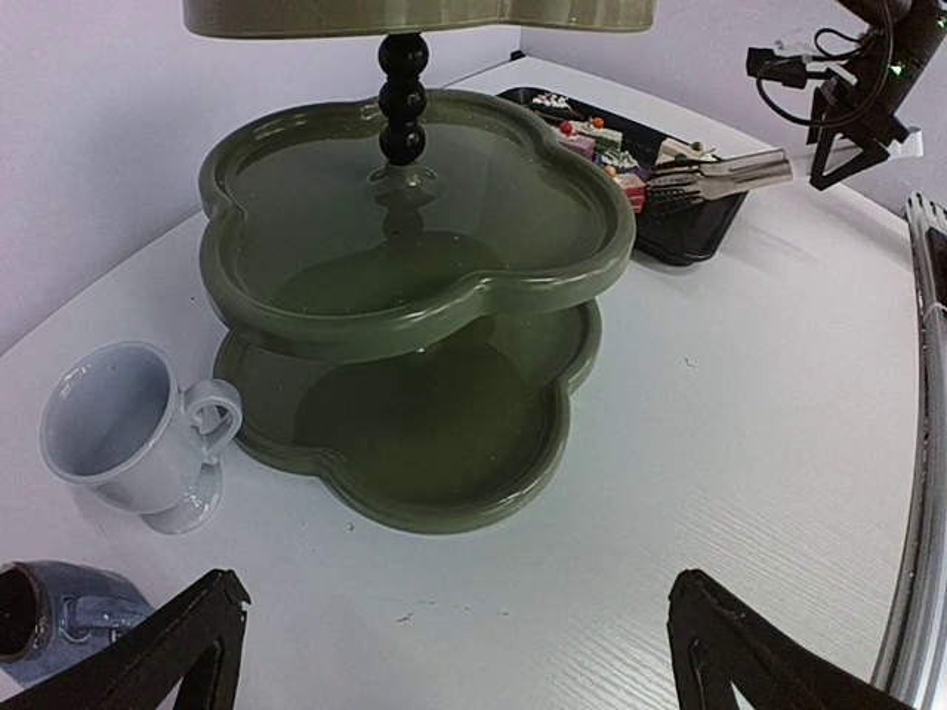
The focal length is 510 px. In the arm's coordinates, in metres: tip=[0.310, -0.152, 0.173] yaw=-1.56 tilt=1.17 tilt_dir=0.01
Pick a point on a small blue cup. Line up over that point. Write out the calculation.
Small blue cup: pixel (59, 613)
Spot straight below the gripper: (457, 672)
Offset right in the image: about -0.182 m
Offset up in the image: about -0.009 m, ignoring height (the point only appears above the landing spot because of the viewpoint)
Image right, in the arm's axes = (cos(yaw), sin(yaw)) = (cos(-1.56), sin(-1.56)) = (0.011, -1.000)
Image up, in the arm's axes = (-sin(yaw), cos(yaw)) = (1.000, 0.011)
Move = offset right * image right + offset up * image up = -0.182 * (0.011, -1.000) + (-0.009) * (1.000, 0.011) = (-0.011, 0.182) m
Goal = tip + move = (0.310, -0.152) + (-0.011, 0.182) = (0.299, 0.030) m
Length of the move = sqrt((-0.011)^2 + 0.182^2) = 0.182 m
Lined up to begin with (within 0.02 m)? 0.182 >= 0.02, so no
